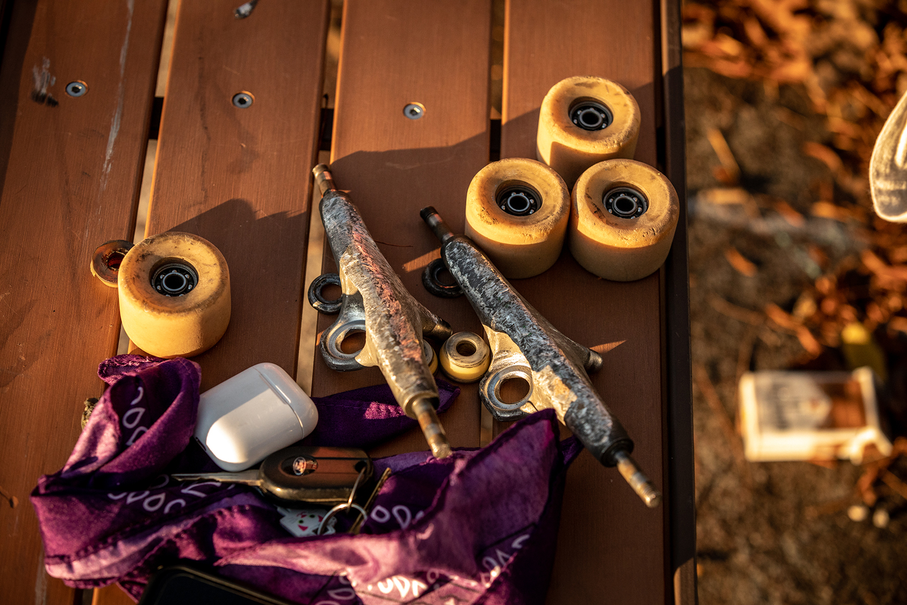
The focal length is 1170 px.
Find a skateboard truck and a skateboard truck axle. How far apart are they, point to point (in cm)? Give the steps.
Skateboard truck: pixel (537, 361), depth ~ 55.8 cm
Skateboard truck axle: pixel (377, 314), depth ~ 56.1 cm
Difference in the image plane ~ 7.9 cm
Depth difference = 56.1 - 55.8 = 0.3 cm
Distance = sqrt(difference in the image plane**2 + depth difference**2) = sqrt(7.9**2 + 0.3**2) = 7.9 cm
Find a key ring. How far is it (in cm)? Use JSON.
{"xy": [344, 506], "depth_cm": 53.0}
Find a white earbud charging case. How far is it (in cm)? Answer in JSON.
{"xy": [253, 417], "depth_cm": 54.8}
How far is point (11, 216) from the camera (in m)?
0.635
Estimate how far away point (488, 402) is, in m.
0.574
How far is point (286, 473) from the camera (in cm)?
53.6
